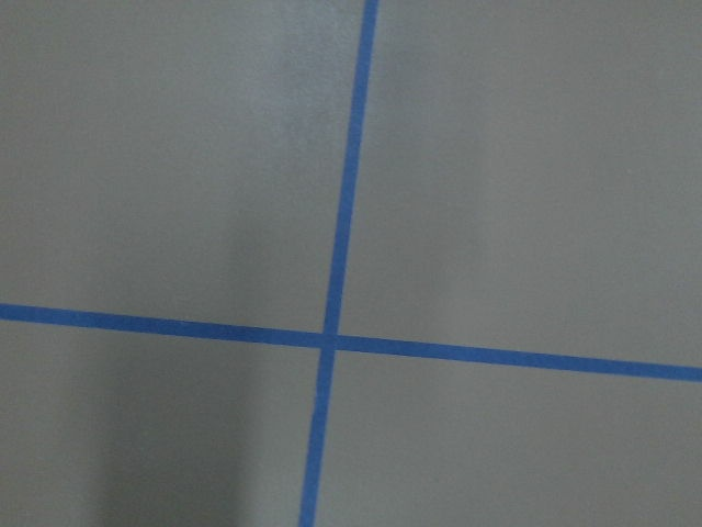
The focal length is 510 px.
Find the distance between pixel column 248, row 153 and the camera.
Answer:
Roughly 34.6 cm.
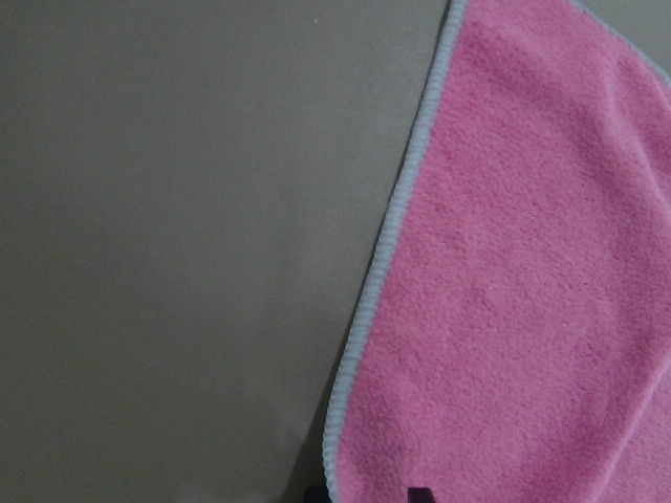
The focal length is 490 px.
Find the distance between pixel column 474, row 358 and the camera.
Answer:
Roughly 18.4 cm.
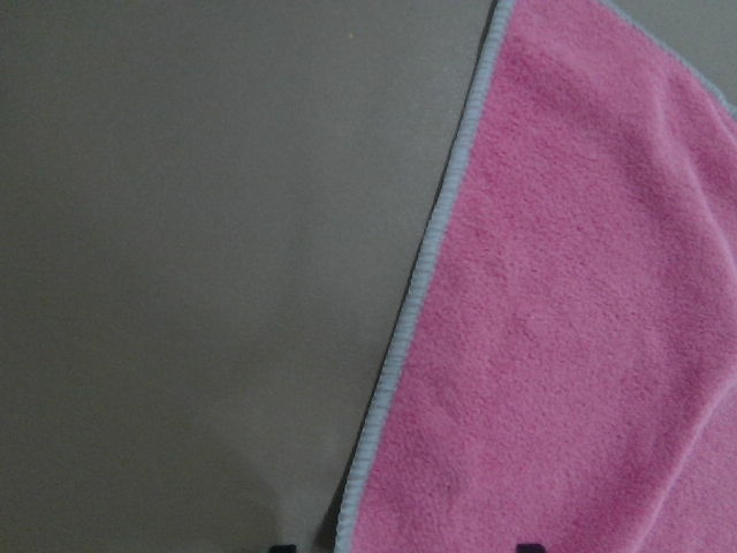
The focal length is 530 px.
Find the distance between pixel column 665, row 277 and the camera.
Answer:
Roughly 21.9 cm.
